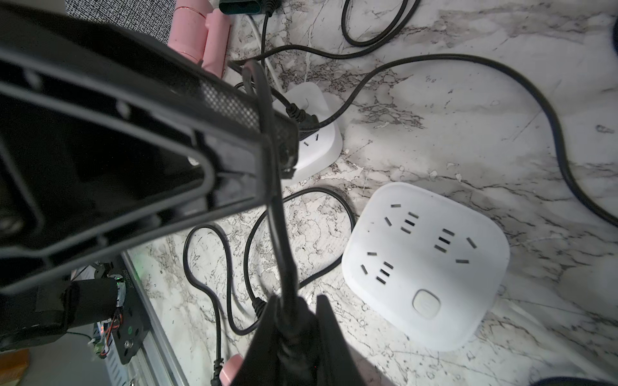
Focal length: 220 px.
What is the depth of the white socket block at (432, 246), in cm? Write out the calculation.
True span ≈ 9.7 cm
Endpoints: (394, 324), (455, 202)
Apparent span = √((455 − 394)² + (324 − 202)²) = 136 px
Distance = focal length × true span ÷ apparent span = 220 × 9.7 ÷ 136 = 15.7 cm
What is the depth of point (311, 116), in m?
0.231
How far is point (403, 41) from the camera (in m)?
0.239
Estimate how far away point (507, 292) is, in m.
0.159
